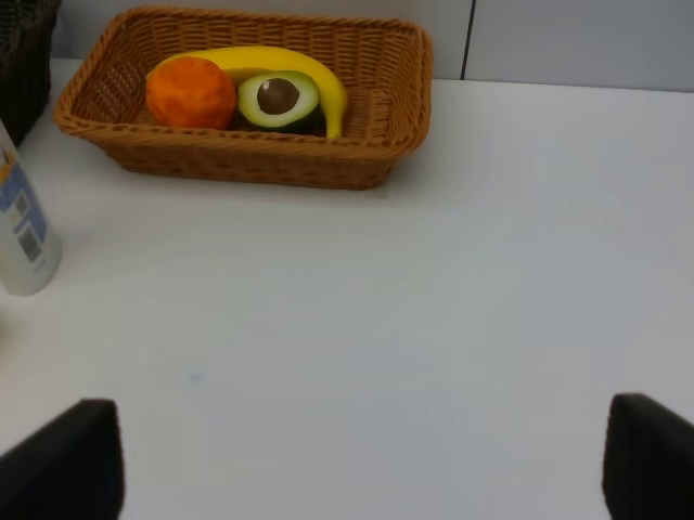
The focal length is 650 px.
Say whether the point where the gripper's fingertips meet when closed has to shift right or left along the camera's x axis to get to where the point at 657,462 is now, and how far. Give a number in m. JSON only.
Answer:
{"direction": "right", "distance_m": 0.044}

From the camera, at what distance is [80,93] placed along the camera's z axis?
1.780 feet

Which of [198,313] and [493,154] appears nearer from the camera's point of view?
[198,313]

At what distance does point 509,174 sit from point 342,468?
12.25 inches

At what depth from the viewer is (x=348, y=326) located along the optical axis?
464 mm

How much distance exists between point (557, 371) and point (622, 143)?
275 mm

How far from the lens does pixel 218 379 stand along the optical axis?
1.422 feet

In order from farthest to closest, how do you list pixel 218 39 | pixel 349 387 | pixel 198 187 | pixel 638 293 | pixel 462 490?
1. pixel 218 39
2. pixel 198 187
3. pixel 638 293
4. pixel 349 387
5. pixel 462 490

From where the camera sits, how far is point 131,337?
1.501 ft

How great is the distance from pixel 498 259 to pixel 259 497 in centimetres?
25.4

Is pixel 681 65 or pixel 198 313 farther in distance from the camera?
pixel 681 65

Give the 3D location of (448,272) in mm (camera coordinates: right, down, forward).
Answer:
(79, 6, 499)

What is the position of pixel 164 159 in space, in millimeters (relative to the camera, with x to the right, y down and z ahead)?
(-149, -86, 540)

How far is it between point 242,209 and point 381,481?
260 millimetres

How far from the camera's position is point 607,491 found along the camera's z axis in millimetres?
120

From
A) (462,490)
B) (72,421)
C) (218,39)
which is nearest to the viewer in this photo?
(72,421)

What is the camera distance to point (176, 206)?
550mm

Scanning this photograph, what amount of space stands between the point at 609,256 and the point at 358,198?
0.675 ft

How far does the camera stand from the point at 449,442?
403mm

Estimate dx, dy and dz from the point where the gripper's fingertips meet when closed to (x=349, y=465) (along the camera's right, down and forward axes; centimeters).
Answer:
(-0.2, 8.9, 27.3)

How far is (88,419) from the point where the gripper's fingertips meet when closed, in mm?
48

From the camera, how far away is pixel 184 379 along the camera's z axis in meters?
0.434

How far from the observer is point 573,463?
395 millimetres

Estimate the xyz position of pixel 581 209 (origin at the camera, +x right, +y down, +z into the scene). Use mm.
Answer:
(197, -46, 548)

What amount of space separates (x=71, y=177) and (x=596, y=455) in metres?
0.470

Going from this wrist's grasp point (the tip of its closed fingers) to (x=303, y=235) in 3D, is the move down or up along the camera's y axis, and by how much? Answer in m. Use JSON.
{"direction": "up", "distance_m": 0.054}

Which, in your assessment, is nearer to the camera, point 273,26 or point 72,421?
point 72,421
